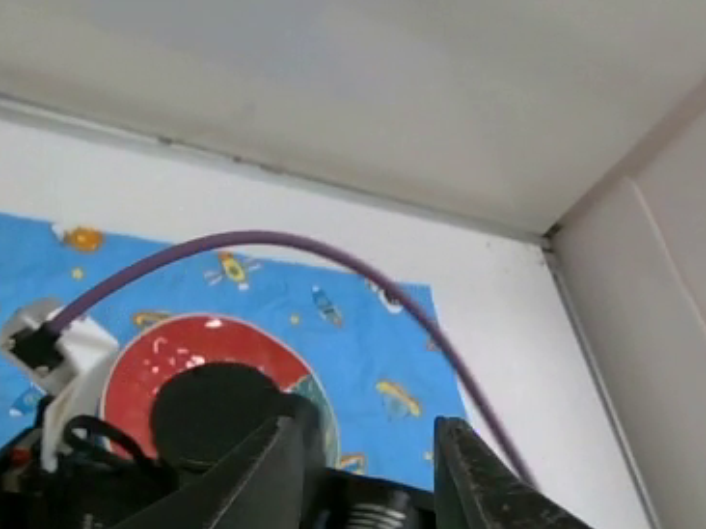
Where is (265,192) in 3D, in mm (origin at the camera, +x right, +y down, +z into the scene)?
(-98, -80, 872)

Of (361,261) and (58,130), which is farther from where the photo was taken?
(361,261)

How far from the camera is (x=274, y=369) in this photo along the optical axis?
710 millimetres

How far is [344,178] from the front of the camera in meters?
0.970

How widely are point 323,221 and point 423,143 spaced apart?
0.167 metres

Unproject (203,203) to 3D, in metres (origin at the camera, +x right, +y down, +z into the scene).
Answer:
(-0.156, -0.062, 0.811)

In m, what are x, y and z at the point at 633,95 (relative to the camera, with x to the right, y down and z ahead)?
(0.358, -0.214, 0.969)

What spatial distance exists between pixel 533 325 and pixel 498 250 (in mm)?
122

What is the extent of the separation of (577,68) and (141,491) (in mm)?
741

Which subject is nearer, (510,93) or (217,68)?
(217,68)

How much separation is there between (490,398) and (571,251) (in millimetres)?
371

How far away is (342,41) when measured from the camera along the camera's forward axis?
2.626ft

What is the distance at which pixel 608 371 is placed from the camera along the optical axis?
105.1 cm

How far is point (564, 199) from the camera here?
111.9 centimetres

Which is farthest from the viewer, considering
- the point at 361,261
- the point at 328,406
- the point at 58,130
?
the point at 361,261

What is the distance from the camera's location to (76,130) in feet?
2.555

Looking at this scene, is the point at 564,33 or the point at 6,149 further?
the point at 564,33

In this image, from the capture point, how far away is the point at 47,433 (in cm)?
35.2

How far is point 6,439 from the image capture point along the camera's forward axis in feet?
1.843

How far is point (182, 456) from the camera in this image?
1.001ft

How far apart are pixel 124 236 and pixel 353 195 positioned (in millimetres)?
318

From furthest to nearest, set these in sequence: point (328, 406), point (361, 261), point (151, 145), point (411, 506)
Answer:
point (361, 261)
point (151, 145)
point (328, 406)
point (411, 506)

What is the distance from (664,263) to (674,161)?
0.141m
